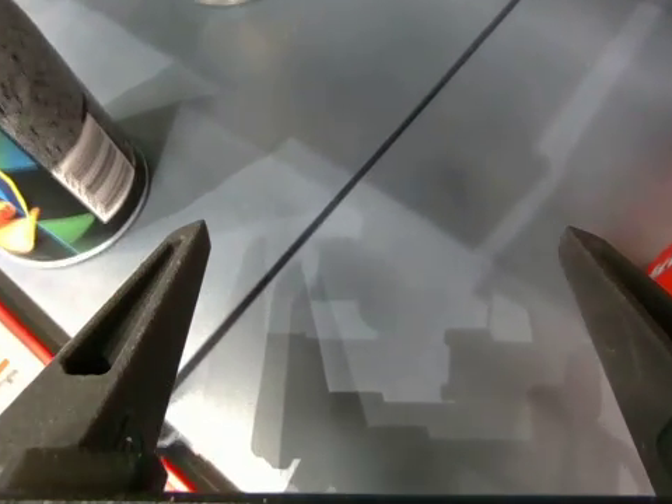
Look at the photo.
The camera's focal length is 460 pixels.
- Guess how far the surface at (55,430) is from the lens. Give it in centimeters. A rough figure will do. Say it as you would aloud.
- Seven centimetres.
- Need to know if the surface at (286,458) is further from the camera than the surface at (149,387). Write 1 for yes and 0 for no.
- 1
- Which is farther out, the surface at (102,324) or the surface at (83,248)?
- The surface at (83,248).
